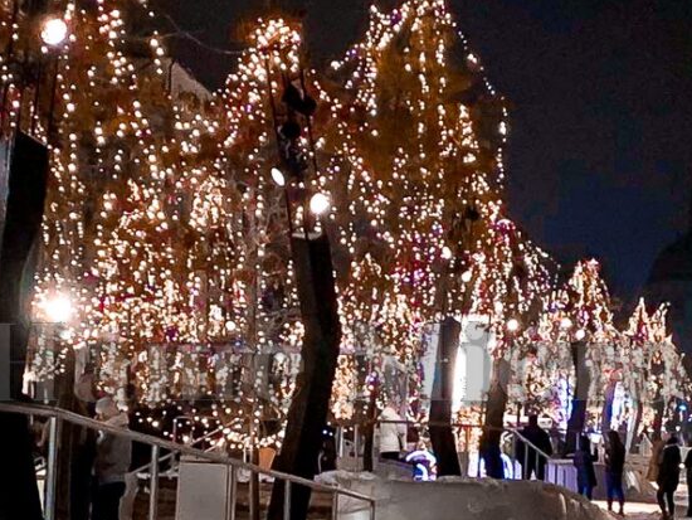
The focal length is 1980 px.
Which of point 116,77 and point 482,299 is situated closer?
point 116,77

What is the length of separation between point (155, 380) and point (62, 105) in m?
9.75

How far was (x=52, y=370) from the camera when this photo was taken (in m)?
40.2

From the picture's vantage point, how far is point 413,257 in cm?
4166

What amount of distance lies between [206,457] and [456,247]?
91.5ft

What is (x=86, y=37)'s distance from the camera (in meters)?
26.4

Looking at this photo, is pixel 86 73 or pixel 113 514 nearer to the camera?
pixel 113 514

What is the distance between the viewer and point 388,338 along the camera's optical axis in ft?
151

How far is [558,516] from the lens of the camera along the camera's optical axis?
32378 mm

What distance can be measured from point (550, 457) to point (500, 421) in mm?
1319

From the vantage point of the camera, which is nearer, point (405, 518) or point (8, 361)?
point (8, 361)

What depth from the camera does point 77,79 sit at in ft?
94.3

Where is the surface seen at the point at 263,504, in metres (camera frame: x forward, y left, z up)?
(31.34, 1.31, -3.88)

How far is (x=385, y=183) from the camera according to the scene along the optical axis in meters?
40.9

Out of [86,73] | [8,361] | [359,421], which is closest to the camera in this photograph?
[8,361]

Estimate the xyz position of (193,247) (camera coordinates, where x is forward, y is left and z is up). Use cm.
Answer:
(3836, 296, 24)

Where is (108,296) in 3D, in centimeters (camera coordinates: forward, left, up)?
(3671, 440, -68)

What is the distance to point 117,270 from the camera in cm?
3655

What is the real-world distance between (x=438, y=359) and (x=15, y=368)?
26.6 meters

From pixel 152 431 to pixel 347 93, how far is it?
1255 cm

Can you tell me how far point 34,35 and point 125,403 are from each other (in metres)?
18.9

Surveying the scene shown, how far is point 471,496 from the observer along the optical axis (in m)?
31.9

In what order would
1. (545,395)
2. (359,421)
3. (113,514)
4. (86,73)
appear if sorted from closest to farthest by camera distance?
(113,514) → (86,73) → (359,421) → (545,395)
